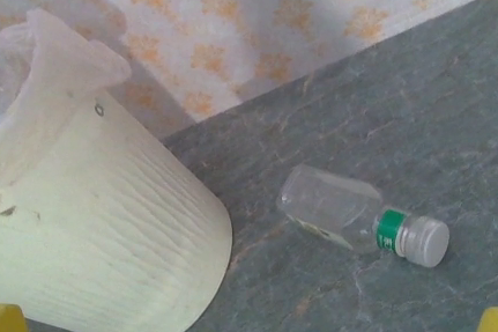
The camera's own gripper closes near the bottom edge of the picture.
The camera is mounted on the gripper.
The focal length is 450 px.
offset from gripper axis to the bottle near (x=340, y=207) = 0.082 m to the right and 0.151 m down
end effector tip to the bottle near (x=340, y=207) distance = 0.333 m
